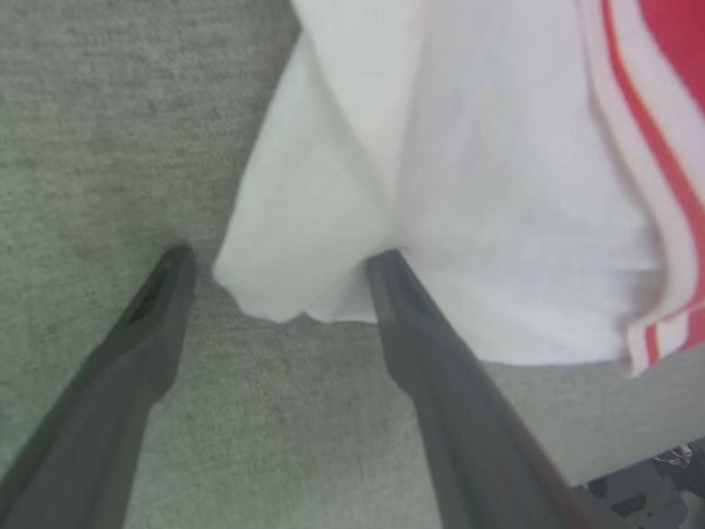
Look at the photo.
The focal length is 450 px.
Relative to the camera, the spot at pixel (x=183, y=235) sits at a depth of 8.2 centimeters.
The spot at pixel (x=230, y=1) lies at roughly 6.9 centimeters from the camera.
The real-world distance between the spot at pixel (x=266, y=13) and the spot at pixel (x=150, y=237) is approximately 4.6 centimeters.
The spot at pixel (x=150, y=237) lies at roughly 8.0 centimeters from the camera.
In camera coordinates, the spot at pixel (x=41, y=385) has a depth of 8.5 centimeters.
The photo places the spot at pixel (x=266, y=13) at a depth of 7.2 centimeters.
